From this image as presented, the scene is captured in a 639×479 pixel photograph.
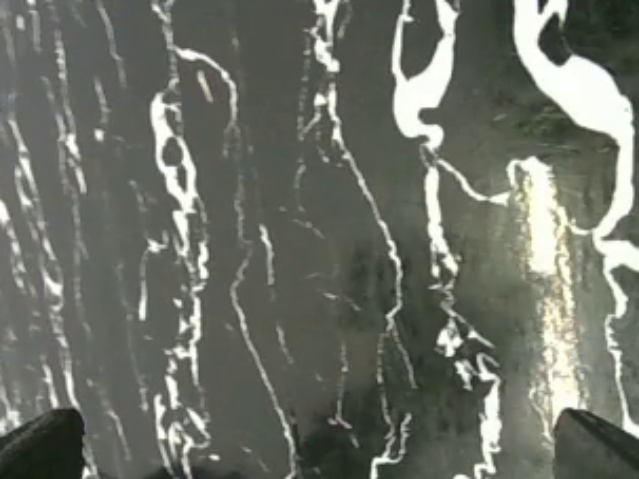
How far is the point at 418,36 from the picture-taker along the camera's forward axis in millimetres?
199

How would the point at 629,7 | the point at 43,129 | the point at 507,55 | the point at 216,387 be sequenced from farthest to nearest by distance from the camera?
the point at 43,129 > the point at 216,387 > the point at 507,55 > the point at 629,7

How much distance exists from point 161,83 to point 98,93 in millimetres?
56

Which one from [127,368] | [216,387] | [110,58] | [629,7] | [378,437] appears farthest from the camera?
[127,368]

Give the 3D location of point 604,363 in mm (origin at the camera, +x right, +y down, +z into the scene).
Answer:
(59, 26, 170)

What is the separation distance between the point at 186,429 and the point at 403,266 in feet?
0.52

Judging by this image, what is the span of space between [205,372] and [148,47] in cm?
12.1

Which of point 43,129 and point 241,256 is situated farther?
point 43,129

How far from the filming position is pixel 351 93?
0.22 m

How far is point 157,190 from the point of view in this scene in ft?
1.04

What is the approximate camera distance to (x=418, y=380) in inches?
8.56

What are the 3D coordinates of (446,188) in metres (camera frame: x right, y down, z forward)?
(0.030, -0.012, 0.199)

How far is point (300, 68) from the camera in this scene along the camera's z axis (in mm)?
236

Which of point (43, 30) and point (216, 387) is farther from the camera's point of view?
point (43, 30)

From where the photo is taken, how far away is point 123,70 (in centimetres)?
32.3

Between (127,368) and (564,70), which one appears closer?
(564,70)

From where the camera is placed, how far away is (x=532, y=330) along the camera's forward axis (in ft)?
0.60

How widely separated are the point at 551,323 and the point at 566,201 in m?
0.03

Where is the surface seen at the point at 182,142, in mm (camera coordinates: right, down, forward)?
(-48, -34, 296)

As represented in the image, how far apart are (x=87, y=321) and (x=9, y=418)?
193 mm

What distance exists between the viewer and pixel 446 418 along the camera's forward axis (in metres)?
0.21

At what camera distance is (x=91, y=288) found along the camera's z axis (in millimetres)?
388

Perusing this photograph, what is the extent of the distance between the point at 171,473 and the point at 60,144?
0.16m
